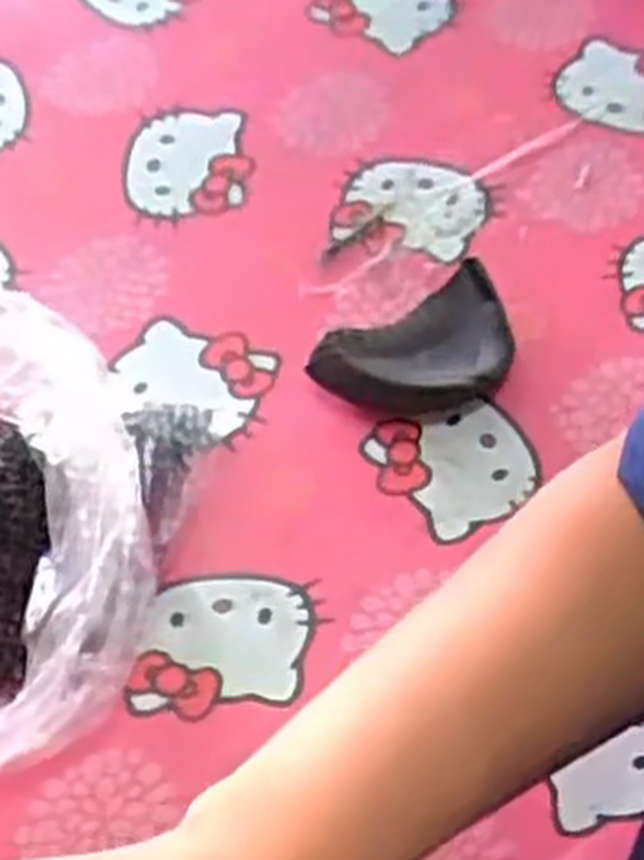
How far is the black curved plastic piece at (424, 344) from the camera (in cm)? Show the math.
Edges: (317, 385), (496, 289)
Physical size ≈ 10.2 cm
Size in pixels = √((496 − 317)² + (385 − 289)²) = 203 px
Focal length ≈ 1220 px
Distance from the camera = focal length × physical size / size in pixels = 1220 × 10.2 / 203 = 61.3 cm
